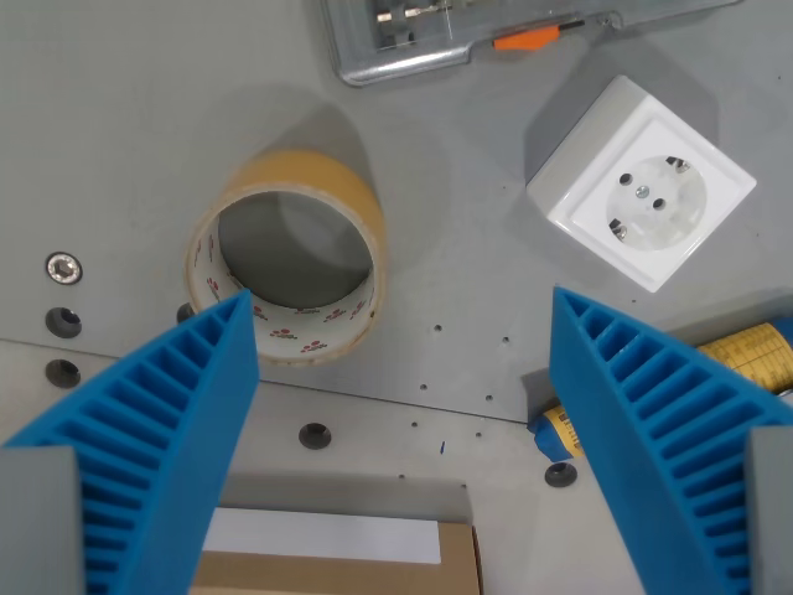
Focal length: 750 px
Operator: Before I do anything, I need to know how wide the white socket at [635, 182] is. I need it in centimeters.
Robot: The physical width of the white socket at [635, 182] comes out to 7.5 centimeters.
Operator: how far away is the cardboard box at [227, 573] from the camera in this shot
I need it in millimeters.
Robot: Looking through the camera, the cardboard box at [227, 573] is about 390 millimeters away.
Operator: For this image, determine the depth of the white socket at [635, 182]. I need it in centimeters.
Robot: From the viewpoint of this photo, the white socket at [635, 182] is 31.9 centimeters away.
